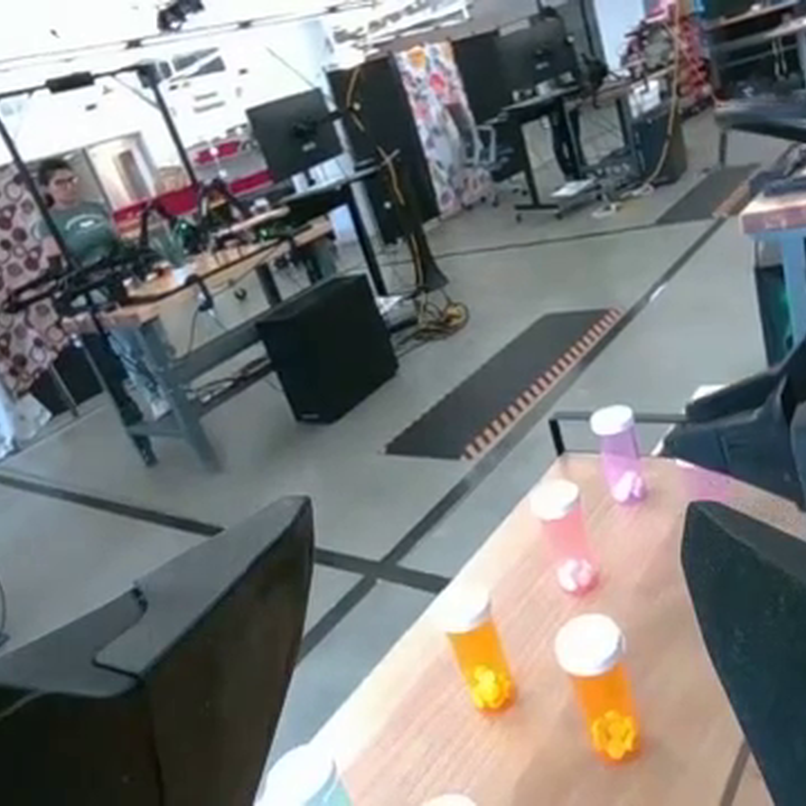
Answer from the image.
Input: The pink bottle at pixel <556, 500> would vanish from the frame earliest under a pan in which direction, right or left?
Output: Left.
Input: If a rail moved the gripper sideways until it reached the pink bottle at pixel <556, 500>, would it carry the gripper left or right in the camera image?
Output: Right.
